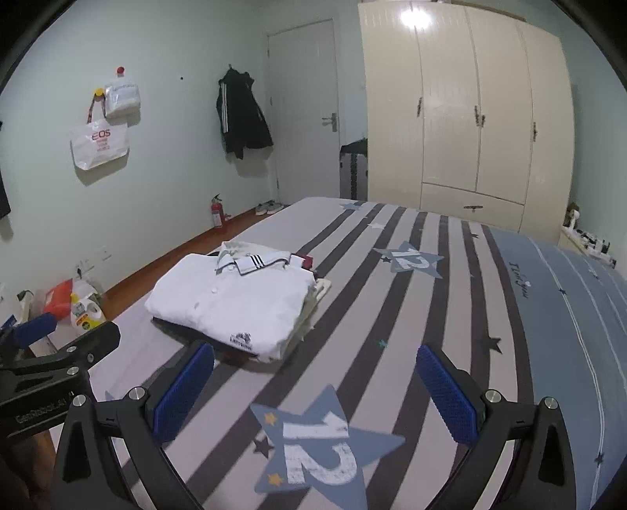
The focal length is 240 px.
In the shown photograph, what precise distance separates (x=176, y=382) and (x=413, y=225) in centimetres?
96.3

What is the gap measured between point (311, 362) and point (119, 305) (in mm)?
1617

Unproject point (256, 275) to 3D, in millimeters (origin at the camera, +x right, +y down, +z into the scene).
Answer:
(-113, 9, 455)

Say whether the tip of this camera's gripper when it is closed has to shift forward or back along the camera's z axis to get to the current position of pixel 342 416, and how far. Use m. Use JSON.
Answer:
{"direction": "forward", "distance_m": 0.169}

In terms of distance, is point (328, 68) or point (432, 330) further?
point (328, 68)

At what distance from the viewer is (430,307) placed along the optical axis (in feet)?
1.587

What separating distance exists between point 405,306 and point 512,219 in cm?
150.5

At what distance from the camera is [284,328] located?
14.44 inches

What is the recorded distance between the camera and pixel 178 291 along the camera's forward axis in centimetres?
43.9

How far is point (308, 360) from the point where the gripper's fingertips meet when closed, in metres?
0.288

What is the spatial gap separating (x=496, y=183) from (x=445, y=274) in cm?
125.8

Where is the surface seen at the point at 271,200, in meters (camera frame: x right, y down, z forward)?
(-0.553, -0.897, 2.927)

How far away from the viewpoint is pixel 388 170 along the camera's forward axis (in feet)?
5.322

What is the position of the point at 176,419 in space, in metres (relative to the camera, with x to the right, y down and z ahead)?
(-0.050, 0.053, 0.065)

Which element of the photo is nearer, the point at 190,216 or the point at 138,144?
the point at 138,144

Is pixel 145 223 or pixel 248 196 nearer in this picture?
pixel 145 223

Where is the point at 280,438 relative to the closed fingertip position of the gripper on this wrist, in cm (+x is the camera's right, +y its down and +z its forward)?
(-4.9, 19.2, 14.2)

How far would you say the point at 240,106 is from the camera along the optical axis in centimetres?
186.9

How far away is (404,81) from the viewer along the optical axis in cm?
121.1

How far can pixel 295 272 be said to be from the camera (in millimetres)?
475

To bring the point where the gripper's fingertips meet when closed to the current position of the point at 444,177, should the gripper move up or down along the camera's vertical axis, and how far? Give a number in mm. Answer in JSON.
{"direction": "up", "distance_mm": 693}

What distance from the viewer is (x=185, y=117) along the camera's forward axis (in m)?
1.530

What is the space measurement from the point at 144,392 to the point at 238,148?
8.113 feet

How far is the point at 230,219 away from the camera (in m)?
2.384

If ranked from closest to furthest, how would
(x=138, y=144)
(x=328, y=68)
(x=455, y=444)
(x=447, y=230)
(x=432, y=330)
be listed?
1. (x=455, y=444)
2. (x=432, y=330)
3. (x=447, y=230)
4. (x=138, y=144)
5. (x=328, y=68)

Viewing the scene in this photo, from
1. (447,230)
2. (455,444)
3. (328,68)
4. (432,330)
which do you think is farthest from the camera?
(328,68)

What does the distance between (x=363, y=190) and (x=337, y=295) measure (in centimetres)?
161.7
